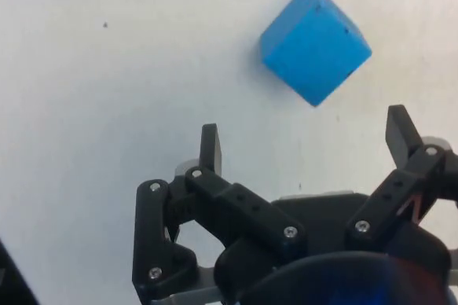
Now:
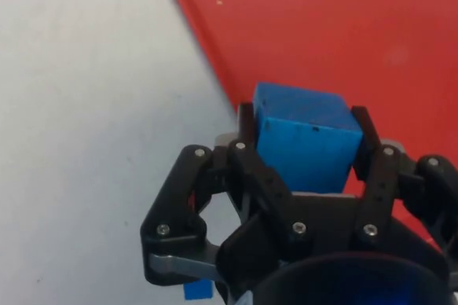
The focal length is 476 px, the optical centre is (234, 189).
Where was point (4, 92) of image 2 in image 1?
[245, 12]
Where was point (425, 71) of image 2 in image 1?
out of view
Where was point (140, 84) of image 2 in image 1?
[394, 41]
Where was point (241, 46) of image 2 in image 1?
out of view
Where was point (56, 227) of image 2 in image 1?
[227, 172]
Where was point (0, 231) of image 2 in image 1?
[167, 162]
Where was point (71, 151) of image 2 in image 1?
[283, 96]
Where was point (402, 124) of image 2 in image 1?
out of view
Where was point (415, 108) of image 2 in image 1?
out of view
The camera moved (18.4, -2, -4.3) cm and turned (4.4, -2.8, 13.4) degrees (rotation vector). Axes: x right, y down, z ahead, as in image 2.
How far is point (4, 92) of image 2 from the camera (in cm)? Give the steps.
Same point in image 1: (245, 12)
Lens distortion: small
Corrected for the turn = (245, 12) rotated by (-4.4, 2.8, -13.4) degrees = (231, 52)
Disparity in x = 231 - 4 = 227 px
Pixels from centre = 231 - 234 = -3 px
Depth = (focal length × move right - pixels from centre × move ahead) / disparity = (476 × 18.4 - (-3) × (-4.3)) / 227 = (8758.4 - 12.9) / 227 = 8745.5 / 227 = 38.5 cm
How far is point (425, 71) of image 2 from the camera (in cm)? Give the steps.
Same point in image 1: out of view, so can't triangulate
Depth ≈ 39.8 cm
